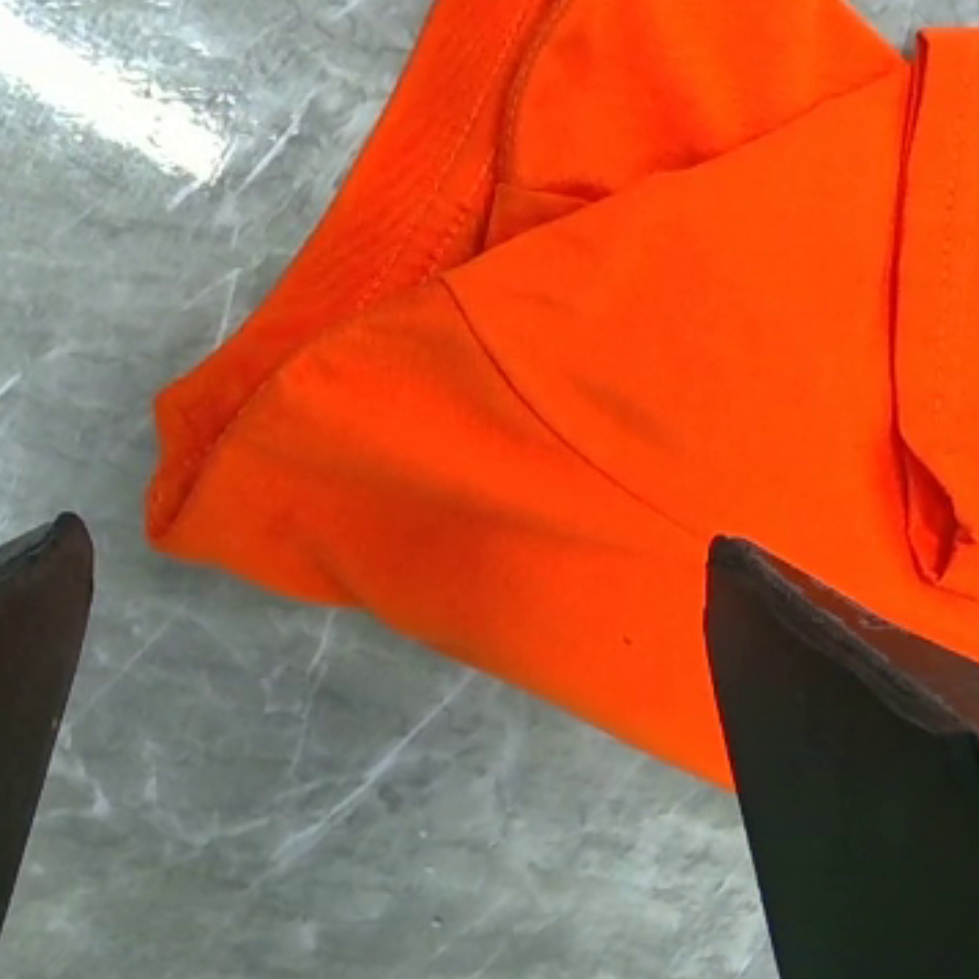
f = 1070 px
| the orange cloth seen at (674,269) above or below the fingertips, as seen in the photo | Above. |
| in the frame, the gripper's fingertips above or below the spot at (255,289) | Below. |
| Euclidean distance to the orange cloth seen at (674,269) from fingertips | 12.5 cm. |
